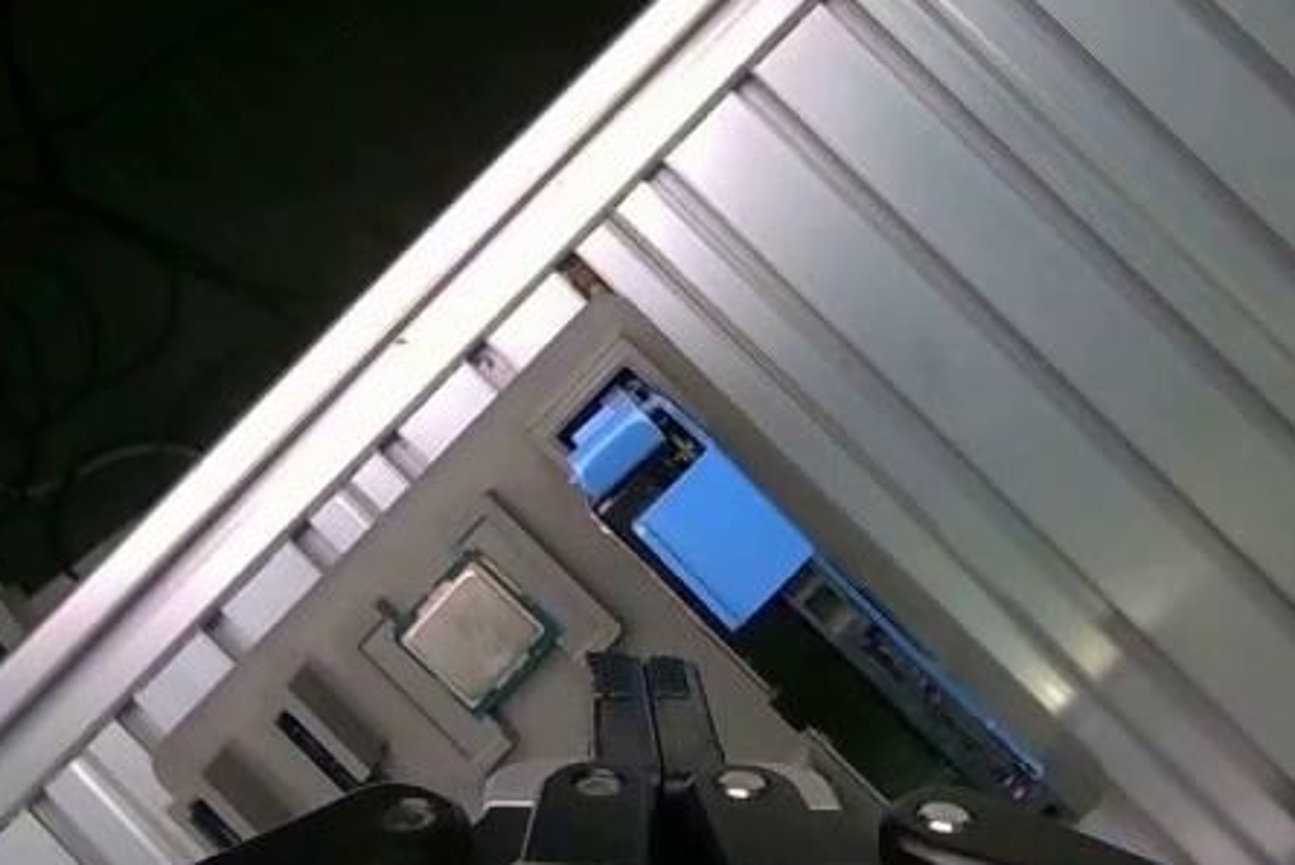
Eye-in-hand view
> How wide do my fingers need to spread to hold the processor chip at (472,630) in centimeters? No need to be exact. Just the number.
4
